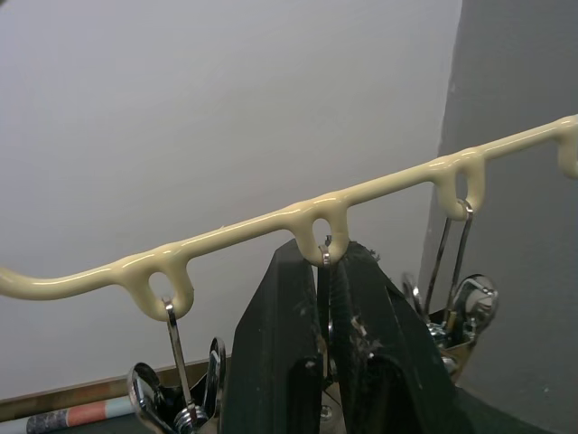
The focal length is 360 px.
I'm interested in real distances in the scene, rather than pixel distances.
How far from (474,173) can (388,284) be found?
0.124 ft

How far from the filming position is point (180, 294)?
0.083 meters

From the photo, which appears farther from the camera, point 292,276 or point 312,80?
point 312,80

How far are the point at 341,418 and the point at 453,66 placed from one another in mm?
702

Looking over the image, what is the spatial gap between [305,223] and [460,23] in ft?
2.270

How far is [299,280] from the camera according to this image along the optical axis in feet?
0.240

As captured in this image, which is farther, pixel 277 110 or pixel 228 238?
pixel 277 110

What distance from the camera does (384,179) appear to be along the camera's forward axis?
85 millimetres

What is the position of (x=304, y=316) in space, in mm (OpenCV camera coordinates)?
(4, 19, 66)

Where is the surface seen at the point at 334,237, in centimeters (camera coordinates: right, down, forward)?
(1.2, 0.5, 8.1)

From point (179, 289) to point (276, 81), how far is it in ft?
1.784

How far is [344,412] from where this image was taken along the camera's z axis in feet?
0.228

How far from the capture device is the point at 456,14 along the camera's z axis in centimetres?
58.0

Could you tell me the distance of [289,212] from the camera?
8.0cm

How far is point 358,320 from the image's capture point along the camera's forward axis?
0.214 feet

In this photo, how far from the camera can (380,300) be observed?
2.71 inches

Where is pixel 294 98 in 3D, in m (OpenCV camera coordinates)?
(0.020, -0.194, 0.592)

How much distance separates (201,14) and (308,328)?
550 millimetres

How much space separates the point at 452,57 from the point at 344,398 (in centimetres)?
69.5

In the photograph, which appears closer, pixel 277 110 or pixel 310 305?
pixel 310 305

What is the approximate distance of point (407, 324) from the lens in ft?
0.216
